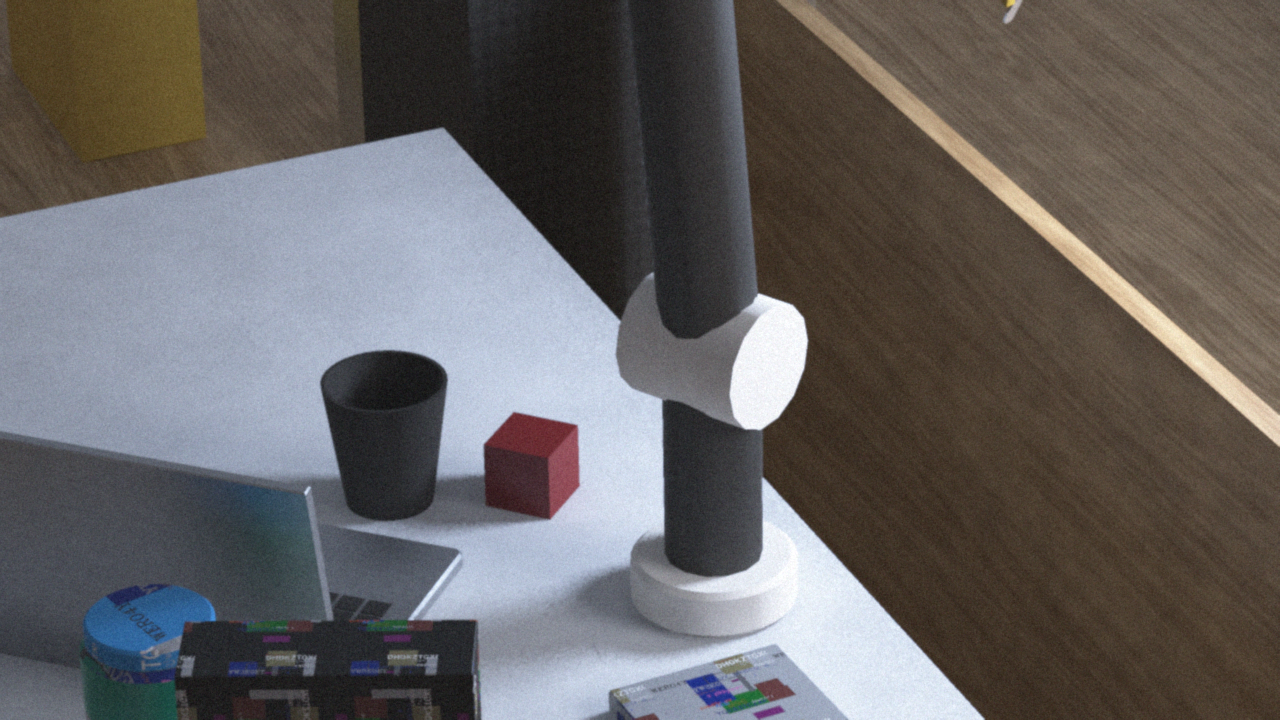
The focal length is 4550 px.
Query: From the camera, how far is the laptop at (186, 540)?
Result: 2.85 metres
Query: From the camera, how far is the jar at (136, 651)?
Result: 2.74 metres
Query: From the camera, how far is the block at (531, 465)?
Result: 3.11 metres
Query: From the camera, how far is the cup at (386, 430)?
Result: 3.08 metres
Query: From the camera, how far is point (865, 654)?
Result: 2.97 metres
Query: From the camera, how far is point (305, 563)?
Result: 2.83 metres
Query: What depth would a depth sensor at the camera report for point (1225, 365)?
Result: 4.54 metres
